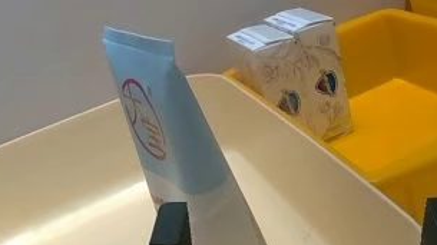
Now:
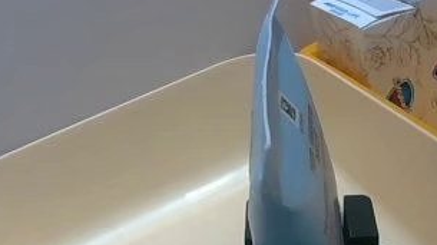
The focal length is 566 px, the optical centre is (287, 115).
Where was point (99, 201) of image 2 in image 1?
[65, 188]
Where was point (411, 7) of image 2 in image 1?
[292, 37]
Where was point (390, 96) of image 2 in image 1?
[280, 104]
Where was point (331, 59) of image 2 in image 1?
[243, 78]
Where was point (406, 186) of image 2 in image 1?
[280, 162]
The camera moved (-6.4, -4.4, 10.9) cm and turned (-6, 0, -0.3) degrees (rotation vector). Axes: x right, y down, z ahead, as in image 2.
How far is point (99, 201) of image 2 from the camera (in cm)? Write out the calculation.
Same point in image 1: (65, 188)
Lens distortion: small
With the camera's turn undone = (65, 188) rotated by (6, 0, 0.3) degrees = (67, 127)
Disparity in y = 127 - 201 = -74 px
Pixels from centre = 127 - 115 = 12 px
Depth = (focal length · move down - pixels from centre · move ahead) / disparity = (566 · (-4.4) - 12 · 10.9) / (-74) = (-2490.4 - 130.8) / (-74) = -2621.2 / (-74) = 35.4 cm
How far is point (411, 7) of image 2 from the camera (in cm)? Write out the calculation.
Same point in image 1: (292, 37)
Lens distortion: small
With the camera's turn undone = (292, 37) rotated by (6, 0, 0.3) degrees = (293, -24)
Disparity in x = 293 - 411 = -118 px
Pixels from centre = 293 - 287 = 6 px
Depth = (focal length · move right - pixels from centre · move ahead) / disparity = (566 · (-6.4) - 6 · 10.9) / (-118) = (-3622.4 - 65.4) / (-118) = -3687.8 / (-118) = 31.3 cm
